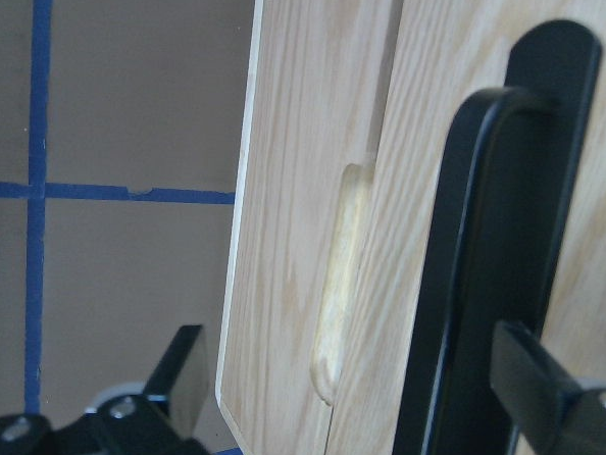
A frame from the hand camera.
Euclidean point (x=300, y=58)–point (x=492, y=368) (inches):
8
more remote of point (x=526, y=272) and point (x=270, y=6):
point (x=270, y=6)
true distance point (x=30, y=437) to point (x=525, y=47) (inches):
6
